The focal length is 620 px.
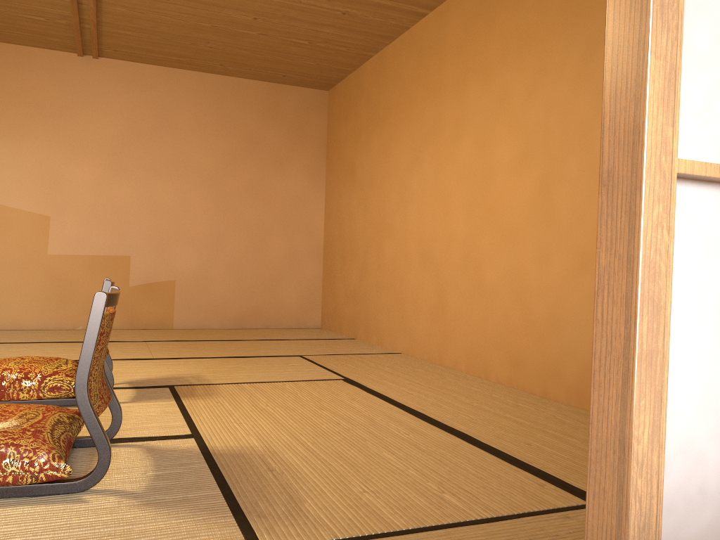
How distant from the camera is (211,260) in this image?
6144 millimetres

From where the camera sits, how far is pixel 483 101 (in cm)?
383

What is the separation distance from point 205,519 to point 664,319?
1377mm

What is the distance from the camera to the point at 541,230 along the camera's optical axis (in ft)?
10.8

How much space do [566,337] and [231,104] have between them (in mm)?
4345

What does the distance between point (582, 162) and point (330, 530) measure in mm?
2241

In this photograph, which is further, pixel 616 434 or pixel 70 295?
pixel 70 295

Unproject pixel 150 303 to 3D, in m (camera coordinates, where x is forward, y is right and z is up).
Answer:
(5.94, -1.99, -0.20)

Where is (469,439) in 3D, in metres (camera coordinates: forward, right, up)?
(2.37, 0.41, -0.60)

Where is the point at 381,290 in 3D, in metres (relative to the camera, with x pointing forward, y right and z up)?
(5.17, 0.18, -0.07)

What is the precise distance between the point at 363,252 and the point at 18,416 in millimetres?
3905

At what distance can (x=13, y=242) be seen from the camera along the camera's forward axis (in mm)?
5490

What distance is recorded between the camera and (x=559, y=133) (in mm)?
3178

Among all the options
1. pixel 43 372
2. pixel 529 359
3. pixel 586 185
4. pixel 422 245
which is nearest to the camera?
pixel 43 372

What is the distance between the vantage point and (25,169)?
551 cm

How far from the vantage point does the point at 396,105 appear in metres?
4.99

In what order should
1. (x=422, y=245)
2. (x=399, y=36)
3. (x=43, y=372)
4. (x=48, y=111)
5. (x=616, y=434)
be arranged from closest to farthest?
1. (x=616, y=434)
2. (x=43, y=372)
3. (x=422, y=245)
4. (x=399, y=36)
5. (x=48, y=111)

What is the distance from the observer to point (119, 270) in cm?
583

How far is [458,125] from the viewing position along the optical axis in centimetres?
410

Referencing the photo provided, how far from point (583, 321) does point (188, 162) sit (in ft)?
14.1

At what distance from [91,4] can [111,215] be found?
1.93 meters

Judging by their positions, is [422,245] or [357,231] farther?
[357,231]
